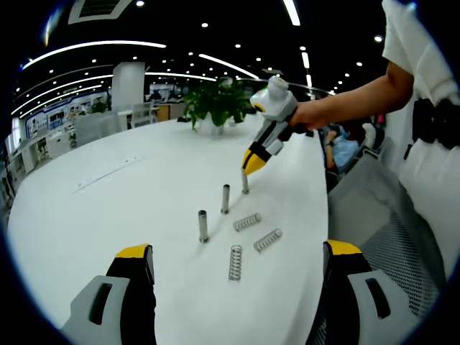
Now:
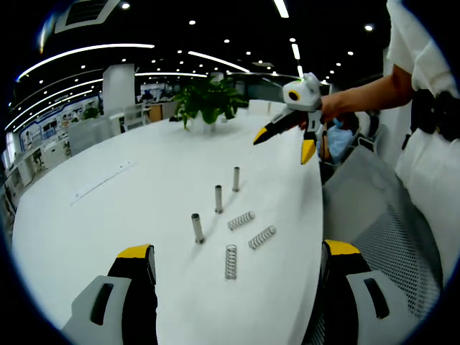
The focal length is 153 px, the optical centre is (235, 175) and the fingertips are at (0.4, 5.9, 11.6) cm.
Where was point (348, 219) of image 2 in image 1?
[352, 226]
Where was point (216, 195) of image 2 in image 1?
[224, 194]
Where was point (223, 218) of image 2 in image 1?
[229, 218]
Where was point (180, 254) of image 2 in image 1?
[182, 252]
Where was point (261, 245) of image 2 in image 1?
[267, 247]
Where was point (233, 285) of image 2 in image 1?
[237, 286]
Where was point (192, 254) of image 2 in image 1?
[195, 253]
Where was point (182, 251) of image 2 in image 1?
[186, 249]
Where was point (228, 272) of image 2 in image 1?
[231, 273]
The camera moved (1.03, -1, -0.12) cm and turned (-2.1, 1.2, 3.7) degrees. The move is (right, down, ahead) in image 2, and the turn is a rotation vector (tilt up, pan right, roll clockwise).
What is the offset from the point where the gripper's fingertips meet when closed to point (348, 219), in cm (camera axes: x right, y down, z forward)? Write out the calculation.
Match in image 1: (352, 226)
Lens distortion: too large to triangulate
Estimated depth ≈ 24.4 cm
Right of the camera ≈ 23.5 cm
Down from the camera ≈ 9.3 cm
Offset = (right, down, depth) - fingertips = (23.5, 9.3, 24.4) - (0.4, 5.9, 11.6) = (23.1, 3.4, 12.8) cm
Would closing now pinch that exact spot? no
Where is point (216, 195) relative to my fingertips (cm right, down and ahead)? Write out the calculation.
Match in image 1: (224, 194)
Lens distortion: small
Corrected for the turn = (224, 194) rotated by (2.1, -1.2, -3.7) degrees = (222, 189)
Shift in x = 222 - 216 = 6 px, too small to triangulate
Estimated depth ≈ 26.8 cm
Right of the camera = (x - centre x) × depth / focal length = (216 - 235) × 26.8 / 153 = -3.3 cm
Down from the camera = (y - centre y) × depth / focal length = (195 - 175) × 26.8 / 153 = 3.5 cm
Offset = (right, down, depth) - fingertips = (-3.3, 3.5, 26.8) - (0.4, 5.9, 11.6) = (-3.7, -2.4, 15.2) cm
Would closing now pinch that exact spot? no
